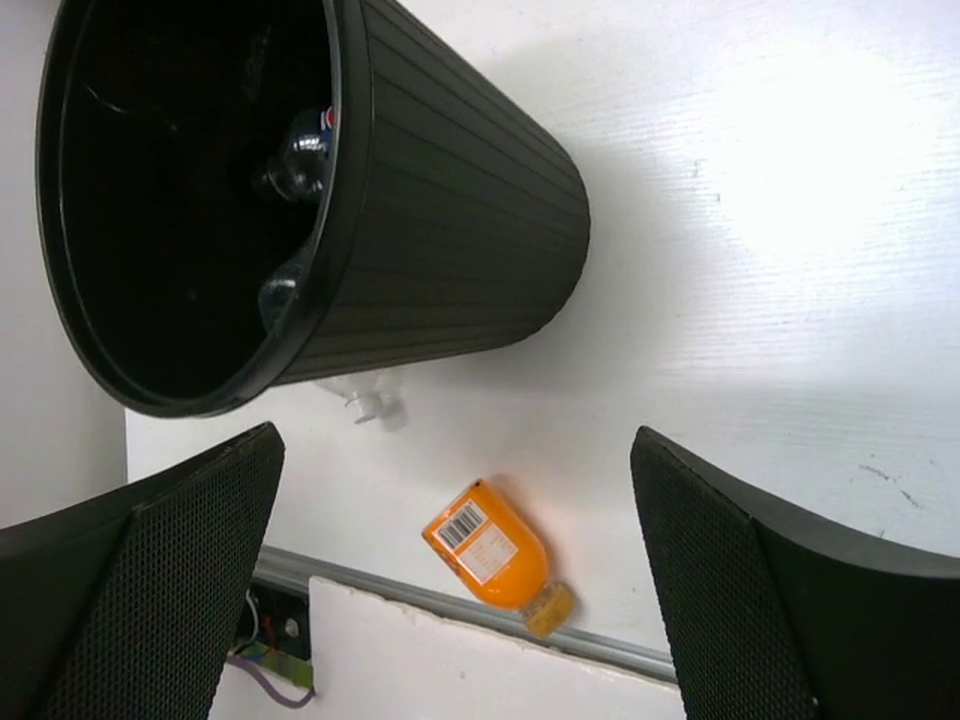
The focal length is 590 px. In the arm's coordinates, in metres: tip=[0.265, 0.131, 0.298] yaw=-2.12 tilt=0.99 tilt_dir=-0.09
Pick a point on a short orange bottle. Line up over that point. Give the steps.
Short orange bottle: pixel (482, 539)
Going straight down, the gripper lands at: (713, 382)
Error right in the picture ≈ -0.141 m
Error up in the picture ≈ -0.114 m
Picture right, in the arm's axes = (cos(yaw), sin(yaw)) = (cos(-2.12), sin(-2.12)) = (-0.522, -0.853)
Picture up, in the arm's axes = (-sin(yaw), cos(yaw)) = (0.853, -0.522)
Move = error right × picture right + error up × picture up = -0.141 × (-0.522, -0.853) + (-0.114) × (0.853, -0.522) = (-0.024, 0.180) m
Target = tip + move = (0.265, 0.131) + (-0.024, 0.180) = (0.241, 0.311) m
Distance to move = √((-0.024)² + 0.180²) = 0.182 m
Lined up before moving (within 0.02 m)? 0.182 ≥ 0.02, so no
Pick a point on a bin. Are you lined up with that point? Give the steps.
Bin: pixel (441, 240)
Going straight down, the gripper lands at: (713, 382)
Error right in the picture ≈ -0.074 m
Error up in the picture ≈ 0.069 m
Picture right, in the arm's axes = (cos(yaw), sin(yaw)) = (cos(-2.12), sin(-2.12)) = (-0.522, -0.853)
Picture up, in the arm's axes = (-sin(yaw), cos(yaw)) = (0.853, -0.522)
Move = error right × picture right + error up × picture up = -0.074 × (-0.522, -0.853) + 0.069 × (0.853, -0.522) = (0.097, 0.027) m
Target = tip + move = (0.265, 0.131) + (0.097, 0.027) = (0.362, 0.158) m
Distance to move = √(0.097² + 0.027²) = 0.101 m
Lined up (within 0.02 m)? 0.101 ≥ 0.02, so no
